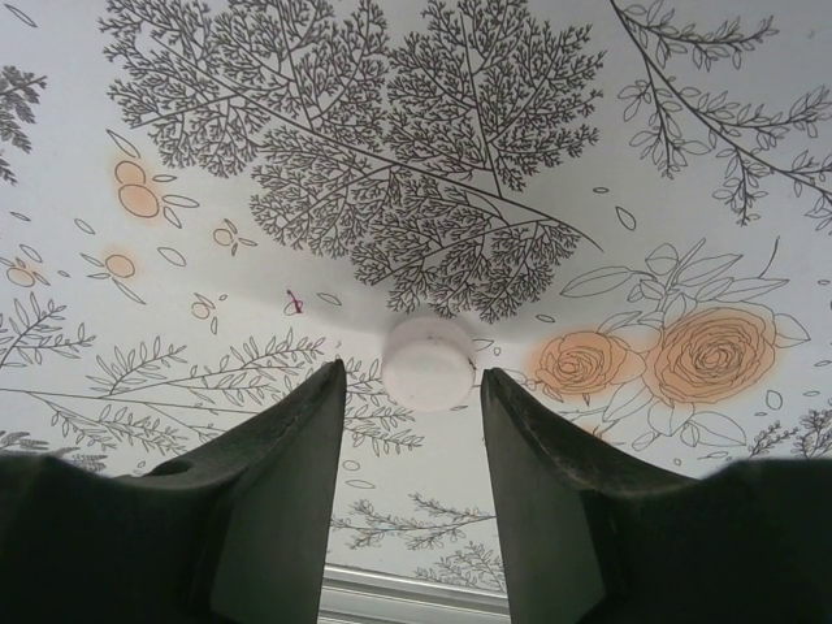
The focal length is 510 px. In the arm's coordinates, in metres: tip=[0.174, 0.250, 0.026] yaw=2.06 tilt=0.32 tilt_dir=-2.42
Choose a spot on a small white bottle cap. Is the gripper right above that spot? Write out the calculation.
Small white bottle cap: at (429, 354)
Where the gripper would land: (412, 375)
Offset right in the image: about 0.004 m
Offset up in the image: about 0.008 m
Image right, in the arm's axes = (cos(yaw), sin(yaw)) = (cos(2.06), sin(2.06)) = (-0.470, 0.883)
Image up, in the arm's axes = (-sin(yaw), cos(yaw)) = (-0.883, -0.470)
Move = offset right * image right + offset up * image up = 0.004 * (-0.470, 0.883) + 0.008 * (-0.883, -0.470) = (-0.009, 0.000) m
Goal = tip + move = (0.174, 0.250) + (-0.009, 0.000) = (0.165, 0.250) m
Distance to move = sqrt((-0.009)^2 + 0.000^2) = 0.009 m
Lined up (within 0.02 m)? 0.009 < 0.02, so yes
